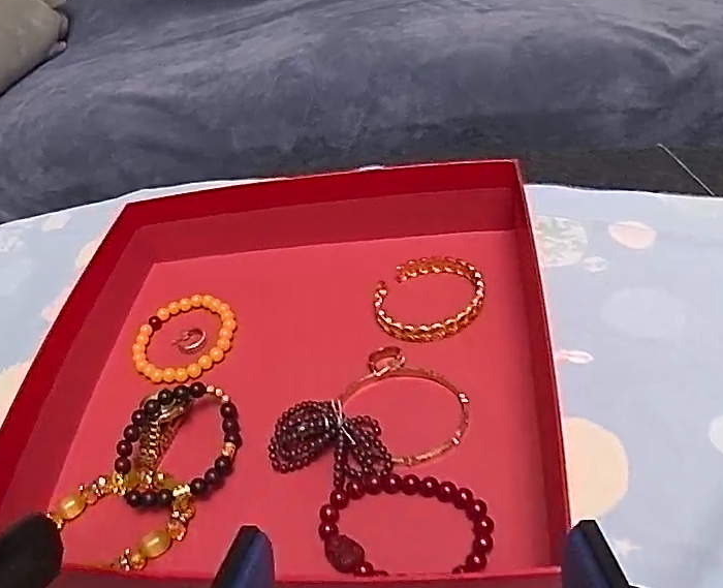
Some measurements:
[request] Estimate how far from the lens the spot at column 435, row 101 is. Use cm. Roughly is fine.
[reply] 83 cm
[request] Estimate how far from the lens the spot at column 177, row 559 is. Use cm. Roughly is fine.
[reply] 24 cm
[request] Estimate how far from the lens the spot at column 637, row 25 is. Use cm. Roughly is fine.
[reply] 79 cm
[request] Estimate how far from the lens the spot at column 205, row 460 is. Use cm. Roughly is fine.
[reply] 28 cm
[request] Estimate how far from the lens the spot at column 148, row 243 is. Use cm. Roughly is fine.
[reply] 40 cm
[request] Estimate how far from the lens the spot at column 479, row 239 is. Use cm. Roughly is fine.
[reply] 37 cm
